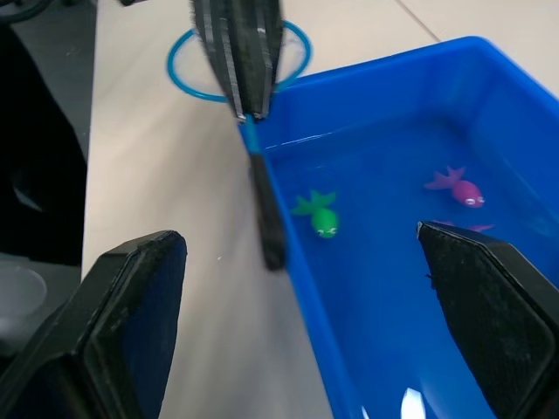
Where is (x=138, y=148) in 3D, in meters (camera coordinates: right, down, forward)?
(-0.134, -0.055, 0.323)

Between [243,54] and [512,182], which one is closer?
[243,54]

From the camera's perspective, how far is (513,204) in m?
0.237

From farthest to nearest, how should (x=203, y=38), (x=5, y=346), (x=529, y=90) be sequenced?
(x=5, y=346), (x=529, y=90), (x=203, y=38)

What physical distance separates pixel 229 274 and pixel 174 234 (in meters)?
0.150

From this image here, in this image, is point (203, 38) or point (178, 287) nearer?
point (178, 287)

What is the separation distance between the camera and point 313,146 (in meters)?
0.281

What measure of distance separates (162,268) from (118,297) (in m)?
0.015

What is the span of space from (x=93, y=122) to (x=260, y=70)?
11.40 inches

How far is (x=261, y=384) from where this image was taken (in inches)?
7.77

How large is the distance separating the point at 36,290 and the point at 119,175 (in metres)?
0.174

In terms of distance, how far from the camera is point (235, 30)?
0.429ft

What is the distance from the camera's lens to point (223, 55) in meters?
0.127

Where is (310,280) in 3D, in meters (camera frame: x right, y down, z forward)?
(0.014, 0.033, 0.153)

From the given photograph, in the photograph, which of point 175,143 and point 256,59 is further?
point 175,143

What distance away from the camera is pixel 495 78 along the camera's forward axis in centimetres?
24.7

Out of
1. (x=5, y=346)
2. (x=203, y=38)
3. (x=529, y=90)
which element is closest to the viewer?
(x=203, y=38)

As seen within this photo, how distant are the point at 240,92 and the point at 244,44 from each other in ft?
0.064

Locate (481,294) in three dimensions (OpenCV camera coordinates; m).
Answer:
(0.042, 0.018, 0.071)

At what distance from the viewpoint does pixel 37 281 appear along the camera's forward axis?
0.368 meters

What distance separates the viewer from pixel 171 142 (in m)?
0.323

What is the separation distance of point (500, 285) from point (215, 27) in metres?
0.123

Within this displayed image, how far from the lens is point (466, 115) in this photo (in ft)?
0.899
